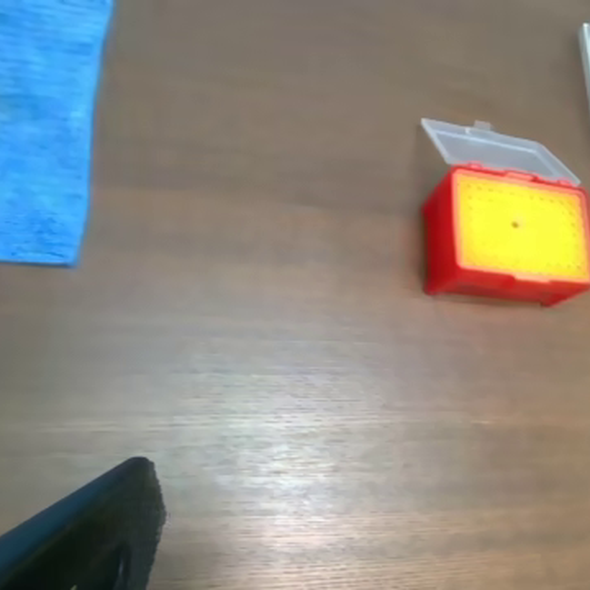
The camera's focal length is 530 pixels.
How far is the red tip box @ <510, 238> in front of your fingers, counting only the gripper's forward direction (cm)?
approx. 30.9 centimeters
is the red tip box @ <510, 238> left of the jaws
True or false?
false
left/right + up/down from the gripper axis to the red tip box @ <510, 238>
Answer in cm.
right: 8.6 centimeters, then down: 6.4 centimeters
